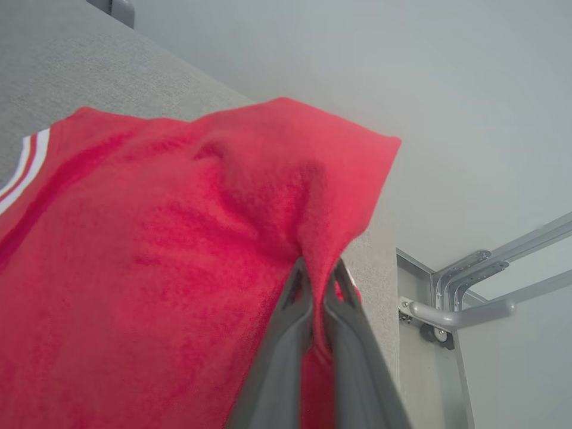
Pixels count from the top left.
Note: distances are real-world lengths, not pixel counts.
The vector from the point at [481, 213] to the point at [529, 81] has a length of 11.3 inches.
The point at [529, 81] lies at roughly 17.8 inches from the camera.
From the lens, the point at [559, 244] is about 24.0 inches away.
The picture puts the point at [390, 236] at a depth of 13.8 inches.
In the real scene, the point at [390, 236] and the point at [516, 222] are separated by 18.9 inches, point to point.
Comparing how far the point at [516, 222] and the point at [524, 324] are from the camera, the farther is the point at [516, 222].
As far as I can tell, the point at [481, 213] is 25.1 inches from the camera.
The point at [485, 229] appears at a camera distance of 26.0 inches.
